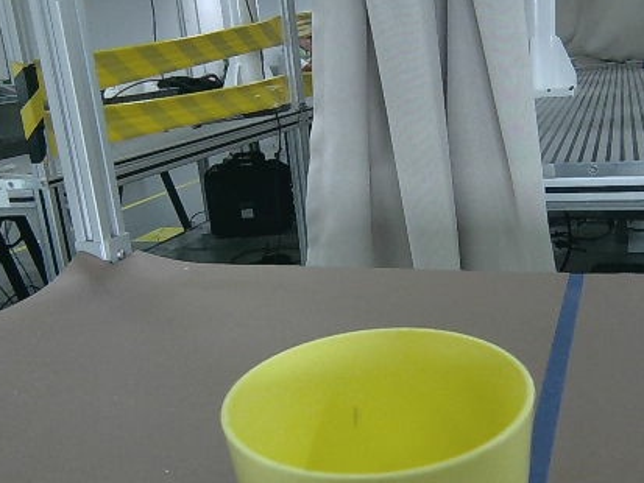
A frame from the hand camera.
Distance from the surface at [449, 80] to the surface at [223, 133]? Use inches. ~43.4in
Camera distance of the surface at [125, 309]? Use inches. ~21.1in
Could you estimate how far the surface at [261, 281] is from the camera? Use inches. ~22.1in
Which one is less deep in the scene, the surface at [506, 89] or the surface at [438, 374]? the surface at [438, 374]
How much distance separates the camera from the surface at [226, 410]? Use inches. ~7.1in
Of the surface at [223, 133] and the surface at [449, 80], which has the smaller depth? the surface at [449, 80]
